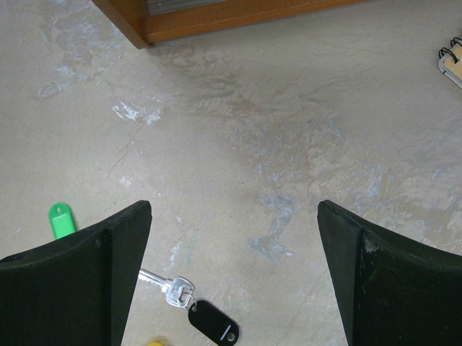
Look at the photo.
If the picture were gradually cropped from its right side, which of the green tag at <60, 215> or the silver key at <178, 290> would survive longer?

The green tag

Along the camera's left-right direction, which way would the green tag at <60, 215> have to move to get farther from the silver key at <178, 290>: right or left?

Left

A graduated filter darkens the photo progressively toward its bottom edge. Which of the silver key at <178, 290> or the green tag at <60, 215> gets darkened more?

The silver key

